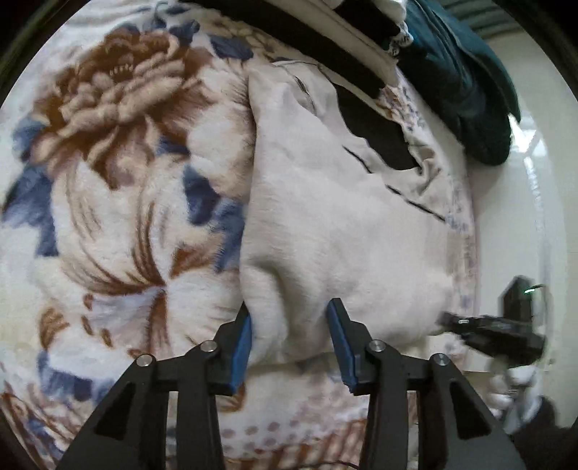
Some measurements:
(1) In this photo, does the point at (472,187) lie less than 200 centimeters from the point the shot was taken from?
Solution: Yes
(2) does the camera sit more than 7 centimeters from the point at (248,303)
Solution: Yes
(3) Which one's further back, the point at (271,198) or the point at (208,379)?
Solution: The point at (271,198)
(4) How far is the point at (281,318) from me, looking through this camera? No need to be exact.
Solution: 12 centimeters
